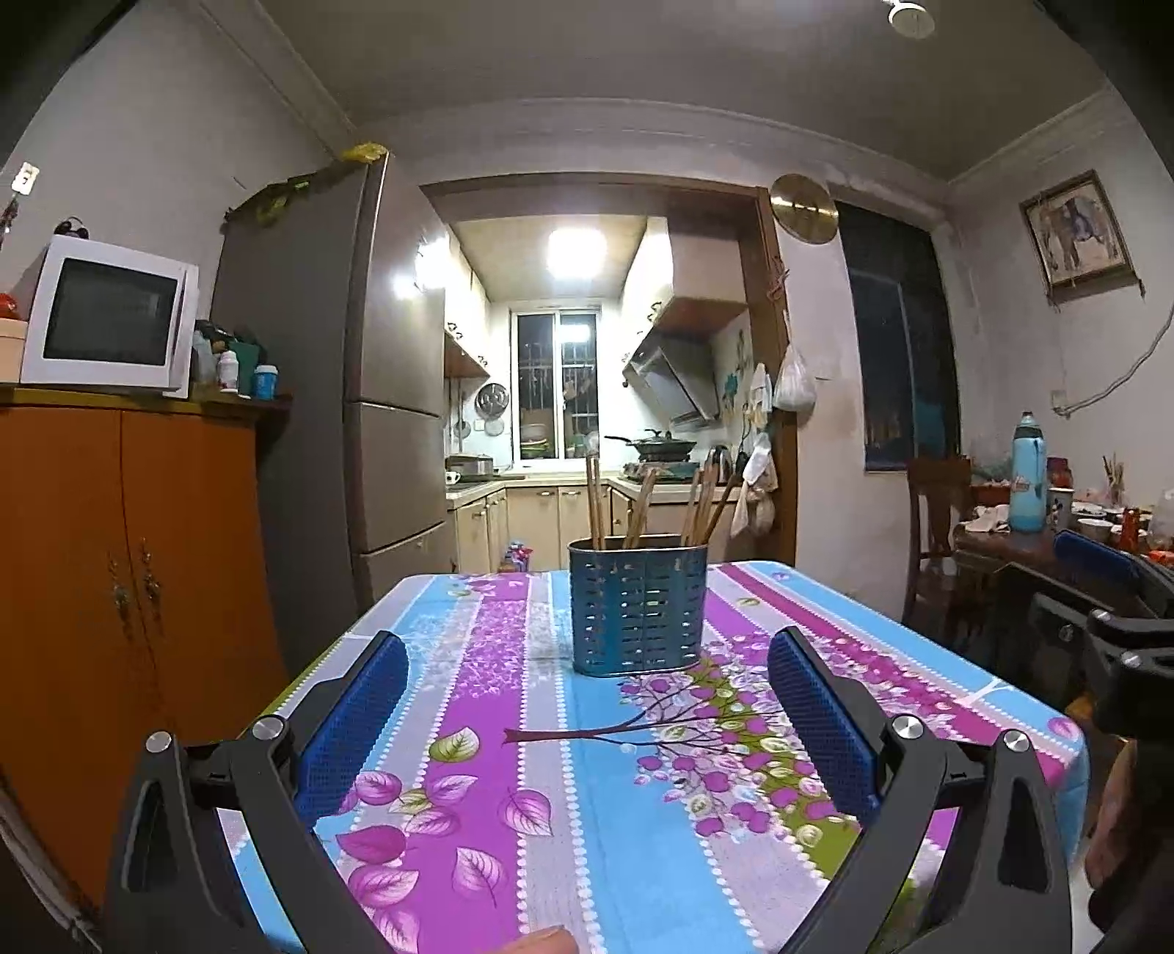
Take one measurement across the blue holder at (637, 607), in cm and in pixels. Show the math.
Actual size ≈ 14.3 cm
Edge pixels: (570, 609), (704, 604)
Apparent size = √((704 - 570)² + (609 - 604)²) = 134 px
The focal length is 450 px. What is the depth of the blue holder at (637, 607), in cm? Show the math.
Distance from the camera = focal length · actual size / apparent size = 450 · 14.3 / 134 = 48.0 cm
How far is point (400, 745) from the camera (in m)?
0.32
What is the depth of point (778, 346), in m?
1.60
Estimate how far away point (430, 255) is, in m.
1.23
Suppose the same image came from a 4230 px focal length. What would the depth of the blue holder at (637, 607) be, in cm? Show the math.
Distance from the camera = focal length · actual size / apparent size = 4230 · 14.3 / 134 = 451.4 cm
